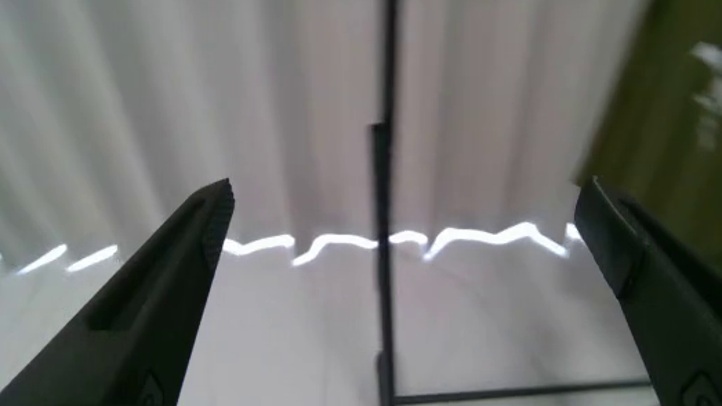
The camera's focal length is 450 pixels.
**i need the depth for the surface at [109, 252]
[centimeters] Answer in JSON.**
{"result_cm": 145.4}

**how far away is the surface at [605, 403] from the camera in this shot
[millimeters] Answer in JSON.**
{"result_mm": 1018}

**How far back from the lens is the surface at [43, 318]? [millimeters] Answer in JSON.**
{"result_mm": 1278}

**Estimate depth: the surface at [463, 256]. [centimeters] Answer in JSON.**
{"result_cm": 142.6}

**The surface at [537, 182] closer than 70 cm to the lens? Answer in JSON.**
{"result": false}

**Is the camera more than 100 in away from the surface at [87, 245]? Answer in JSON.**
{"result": false}

